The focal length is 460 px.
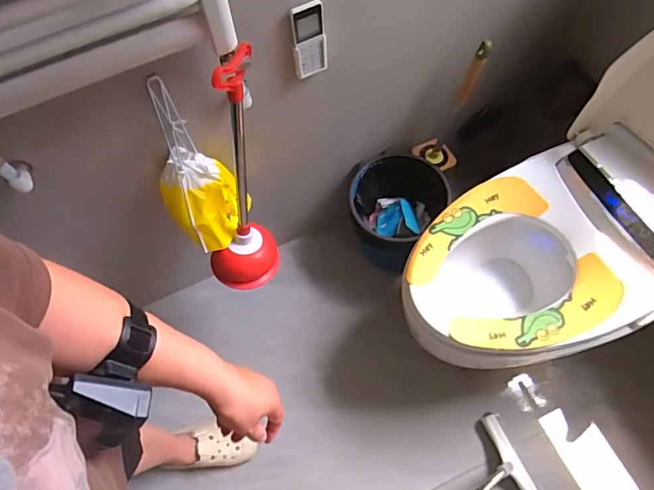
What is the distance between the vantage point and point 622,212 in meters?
0.941

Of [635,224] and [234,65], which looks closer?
[234,65]

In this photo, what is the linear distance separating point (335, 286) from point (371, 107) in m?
0.539

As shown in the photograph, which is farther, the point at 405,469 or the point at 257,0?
the point at 405,469

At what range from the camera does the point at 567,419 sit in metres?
1.268

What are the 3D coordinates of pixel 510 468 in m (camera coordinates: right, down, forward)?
(0.426, 0.520, 1.140)

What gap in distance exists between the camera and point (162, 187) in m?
0.867

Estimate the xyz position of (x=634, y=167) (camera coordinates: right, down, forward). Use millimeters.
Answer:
(601, -155, 945)

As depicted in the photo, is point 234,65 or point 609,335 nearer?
point 234,65

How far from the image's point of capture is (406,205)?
1.314 m

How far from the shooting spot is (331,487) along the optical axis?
3.992 feet

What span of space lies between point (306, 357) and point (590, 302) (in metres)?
0.729

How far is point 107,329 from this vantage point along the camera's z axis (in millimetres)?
399

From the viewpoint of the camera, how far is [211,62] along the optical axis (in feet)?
2.273

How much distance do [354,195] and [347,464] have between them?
70.3cm

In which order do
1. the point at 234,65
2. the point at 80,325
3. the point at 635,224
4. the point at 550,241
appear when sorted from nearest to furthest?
1. the point at 80,325
2. the point at 234,65
3. the point at 635,224
4. the point at 550,241

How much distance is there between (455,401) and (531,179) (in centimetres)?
60.6

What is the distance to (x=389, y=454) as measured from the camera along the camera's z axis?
1244mm

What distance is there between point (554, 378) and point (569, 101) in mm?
718

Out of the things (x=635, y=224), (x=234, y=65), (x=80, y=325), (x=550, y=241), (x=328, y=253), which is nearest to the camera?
(x=80, y=325)

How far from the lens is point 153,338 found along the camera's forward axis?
0.433m

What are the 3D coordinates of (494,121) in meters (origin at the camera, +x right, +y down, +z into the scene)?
(0.454, -0.340, 1.282)

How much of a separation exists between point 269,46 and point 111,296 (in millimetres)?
542
